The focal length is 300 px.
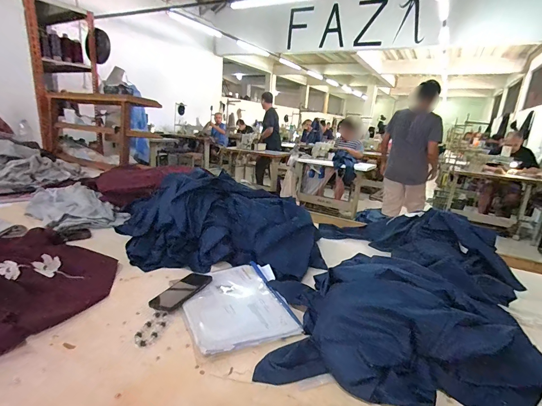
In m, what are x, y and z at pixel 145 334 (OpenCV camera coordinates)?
(-0.258, 0.272, 0.618)

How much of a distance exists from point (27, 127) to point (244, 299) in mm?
2058

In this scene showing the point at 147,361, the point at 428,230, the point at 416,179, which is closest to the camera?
the point at 147,361

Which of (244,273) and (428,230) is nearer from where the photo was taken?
(244,273)

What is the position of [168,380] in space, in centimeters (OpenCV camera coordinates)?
(-18.1, 31.5, 53.0)

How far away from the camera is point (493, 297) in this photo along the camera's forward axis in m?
0.748

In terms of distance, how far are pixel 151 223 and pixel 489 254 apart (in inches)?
44.00

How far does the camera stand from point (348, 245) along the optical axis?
1.150m

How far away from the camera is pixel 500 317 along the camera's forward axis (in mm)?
589

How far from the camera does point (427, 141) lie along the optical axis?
7.797ft

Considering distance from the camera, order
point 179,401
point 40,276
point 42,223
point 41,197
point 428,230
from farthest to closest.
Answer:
point 41,197, point 42,223, point 428,230, point 40,276, point 179,401

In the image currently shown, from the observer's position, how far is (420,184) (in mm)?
2606

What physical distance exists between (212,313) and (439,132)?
236.8 cm

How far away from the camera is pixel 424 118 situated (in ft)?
7.707

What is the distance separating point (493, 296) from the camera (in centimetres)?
74.9

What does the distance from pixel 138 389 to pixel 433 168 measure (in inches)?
103.76

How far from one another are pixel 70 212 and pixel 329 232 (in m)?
1.033

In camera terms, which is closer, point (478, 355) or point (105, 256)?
point (478, 355)

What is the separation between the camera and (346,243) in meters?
1.175

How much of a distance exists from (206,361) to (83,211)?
918 mm

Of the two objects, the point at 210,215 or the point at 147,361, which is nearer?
the point at 147,361

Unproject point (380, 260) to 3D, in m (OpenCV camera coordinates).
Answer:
(0.259, 0.135, 0.708)

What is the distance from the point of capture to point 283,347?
587 mm
